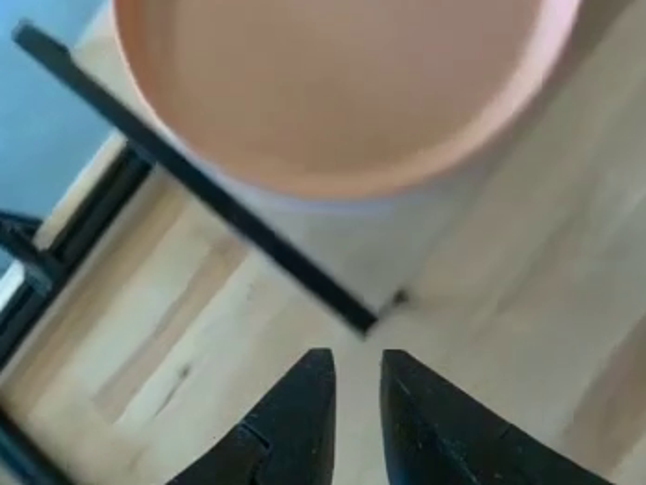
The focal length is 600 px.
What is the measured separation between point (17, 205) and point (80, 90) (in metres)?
1.308

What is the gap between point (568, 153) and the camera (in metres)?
0.390

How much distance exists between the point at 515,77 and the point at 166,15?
0.147m

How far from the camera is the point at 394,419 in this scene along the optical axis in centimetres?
9.2

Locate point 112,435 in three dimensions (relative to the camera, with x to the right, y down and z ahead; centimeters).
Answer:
(-15.1, 13.8, 41.9)

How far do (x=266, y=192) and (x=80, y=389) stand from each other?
10.70 inches

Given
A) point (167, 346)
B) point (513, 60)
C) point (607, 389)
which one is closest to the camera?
point (513, 60)

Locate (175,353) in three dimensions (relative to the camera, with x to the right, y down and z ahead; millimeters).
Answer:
(-105, 79, 419)

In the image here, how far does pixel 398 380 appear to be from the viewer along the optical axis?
0.090 meters

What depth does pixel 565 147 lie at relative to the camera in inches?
15.41

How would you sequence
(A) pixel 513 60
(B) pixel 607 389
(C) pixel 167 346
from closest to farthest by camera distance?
(A) pixel 513 60, (B) pixel 607 389, (C) pixel 167 346

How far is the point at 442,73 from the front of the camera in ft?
0.815

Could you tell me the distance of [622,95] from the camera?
38.9cm

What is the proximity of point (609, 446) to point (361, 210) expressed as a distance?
0.775 ft

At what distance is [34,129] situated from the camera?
1423 mm

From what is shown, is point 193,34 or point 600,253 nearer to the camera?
point 193,34

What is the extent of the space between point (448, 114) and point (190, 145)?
104 mm

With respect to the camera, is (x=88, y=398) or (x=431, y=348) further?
(x=88, y=398)

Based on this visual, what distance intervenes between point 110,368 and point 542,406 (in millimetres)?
296

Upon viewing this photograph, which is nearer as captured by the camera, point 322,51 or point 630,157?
point 322,51

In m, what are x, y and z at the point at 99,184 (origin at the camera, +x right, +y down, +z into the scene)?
(-0.158, -0.040, 0.422)

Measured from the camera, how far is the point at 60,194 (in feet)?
4.549

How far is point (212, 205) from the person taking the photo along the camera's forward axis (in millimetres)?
238
